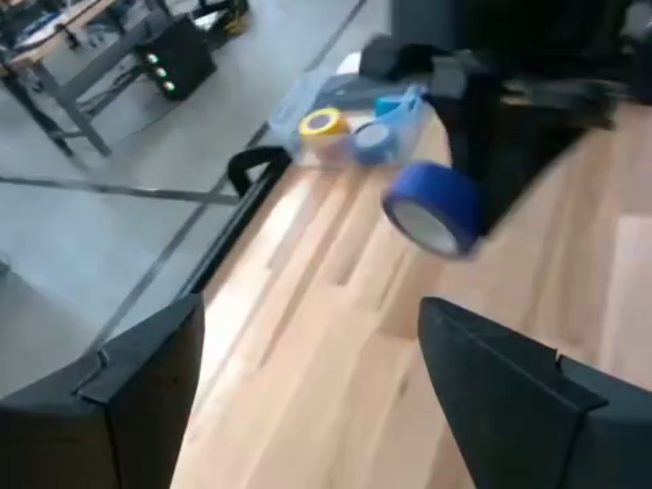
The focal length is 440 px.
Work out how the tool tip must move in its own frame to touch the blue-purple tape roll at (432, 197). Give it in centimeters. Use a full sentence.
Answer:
The arm brings its fingertips to the blue-purple tape roll at (432, 197) by translating the gripper 7.3 cm right, 0.1 cm up and 13.3 cm forward.
